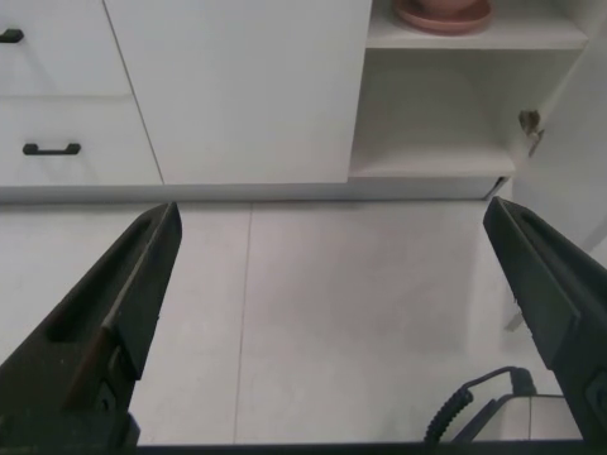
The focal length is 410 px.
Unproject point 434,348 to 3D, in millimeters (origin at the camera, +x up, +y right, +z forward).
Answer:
(-222, 239, 748)

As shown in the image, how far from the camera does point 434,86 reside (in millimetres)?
996

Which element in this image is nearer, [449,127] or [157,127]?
[157,127]

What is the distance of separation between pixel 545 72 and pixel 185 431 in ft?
2.946

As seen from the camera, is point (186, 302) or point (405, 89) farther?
point (405, 89)

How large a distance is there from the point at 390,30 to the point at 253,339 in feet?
1.857

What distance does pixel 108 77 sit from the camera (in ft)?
2.163

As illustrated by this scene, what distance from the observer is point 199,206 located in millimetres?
933

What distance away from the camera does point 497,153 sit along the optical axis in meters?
0.857

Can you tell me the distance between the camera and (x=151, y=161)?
31.02 inches

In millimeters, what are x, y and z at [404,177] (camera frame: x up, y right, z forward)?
(103, 207, 855)

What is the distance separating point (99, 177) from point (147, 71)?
27.1 cm

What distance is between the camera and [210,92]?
0.687 metres

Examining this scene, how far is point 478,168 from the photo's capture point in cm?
83.2

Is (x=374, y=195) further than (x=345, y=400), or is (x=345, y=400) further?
(x=374, y=195)

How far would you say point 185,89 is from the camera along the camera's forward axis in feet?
2.235

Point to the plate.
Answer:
(443, 15)

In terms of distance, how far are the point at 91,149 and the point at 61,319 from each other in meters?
0.780
